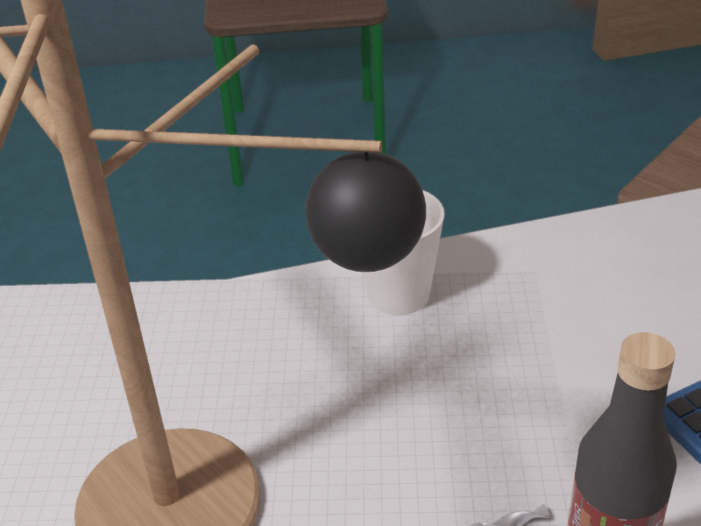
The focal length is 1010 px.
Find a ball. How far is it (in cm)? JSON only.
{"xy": [365, 211], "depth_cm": 52.5}
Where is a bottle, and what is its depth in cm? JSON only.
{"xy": [629, 444], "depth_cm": 60.1}
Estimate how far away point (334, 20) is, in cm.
239.4
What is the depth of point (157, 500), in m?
0.77
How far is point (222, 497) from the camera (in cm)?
77.8
